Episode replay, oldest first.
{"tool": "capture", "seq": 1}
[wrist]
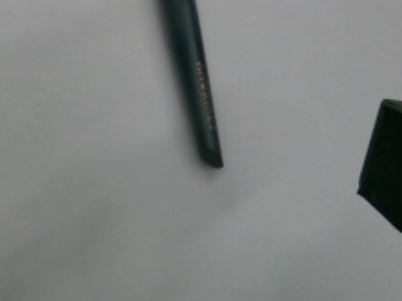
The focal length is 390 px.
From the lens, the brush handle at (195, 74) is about 0.171 m away.
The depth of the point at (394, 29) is 0.232 m.
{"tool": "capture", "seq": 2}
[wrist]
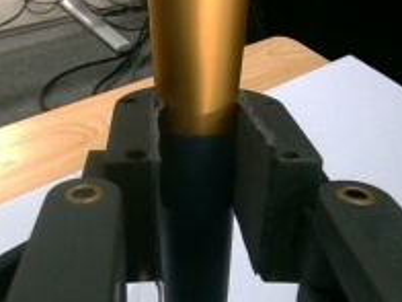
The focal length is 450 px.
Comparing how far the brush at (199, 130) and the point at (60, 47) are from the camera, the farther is the point at (60, 47).
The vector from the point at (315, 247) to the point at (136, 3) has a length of 2.063 m.
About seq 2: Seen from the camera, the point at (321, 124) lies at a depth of 0.453 m.
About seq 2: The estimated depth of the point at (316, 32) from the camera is 1.310 m.
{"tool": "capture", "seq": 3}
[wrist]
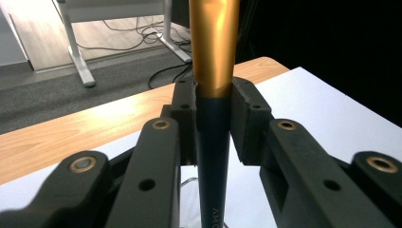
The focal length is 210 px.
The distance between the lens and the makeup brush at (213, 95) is 0.103 m.
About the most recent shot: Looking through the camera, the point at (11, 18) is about 1.770 m away.
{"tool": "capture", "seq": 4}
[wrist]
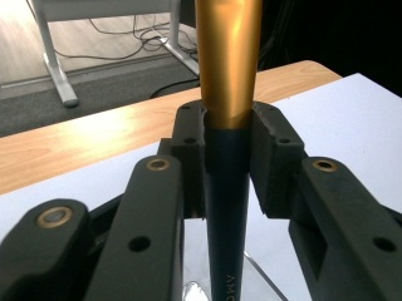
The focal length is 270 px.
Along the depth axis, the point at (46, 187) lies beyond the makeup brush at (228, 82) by 0.149 m.
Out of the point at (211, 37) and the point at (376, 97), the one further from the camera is the point at (376, 97).
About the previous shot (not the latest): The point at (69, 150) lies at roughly 0.283 m from the camera.
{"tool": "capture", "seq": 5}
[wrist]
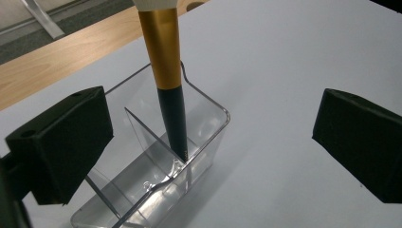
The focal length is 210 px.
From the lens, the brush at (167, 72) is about 0.126 m away.
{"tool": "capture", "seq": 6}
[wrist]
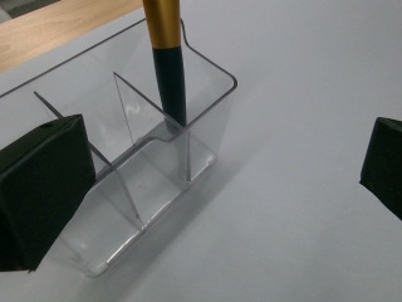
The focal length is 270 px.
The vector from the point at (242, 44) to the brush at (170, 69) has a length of 0.178 m.
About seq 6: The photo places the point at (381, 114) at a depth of 0.264 m.
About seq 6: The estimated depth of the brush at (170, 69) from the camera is 0.155 m.
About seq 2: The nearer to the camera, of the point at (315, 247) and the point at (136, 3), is the point at (315, 247).
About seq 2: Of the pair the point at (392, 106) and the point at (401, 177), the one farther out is the point at (392, 106).
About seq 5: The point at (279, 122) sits 0.237 m from the camera.
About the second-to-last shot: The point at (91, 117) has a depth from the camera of 0.074 m.
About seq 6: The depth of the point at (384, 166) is 0.080 m.
